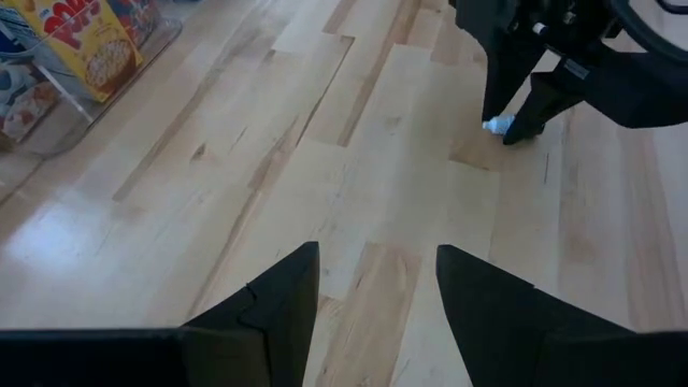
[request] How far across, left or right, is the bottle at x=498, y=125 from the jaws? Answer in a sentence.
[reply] Relative to the jaws, the side-to-side position of the bottle at x=498, y=125 is 11.8 centimeters to the right.
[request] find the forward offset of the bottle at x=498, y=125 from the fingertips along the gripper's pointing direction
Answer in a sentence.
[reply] Moving straight along its axis, the tool tip reaches the level of the bottle at x=498, y=125 after 20.4 centimeters.
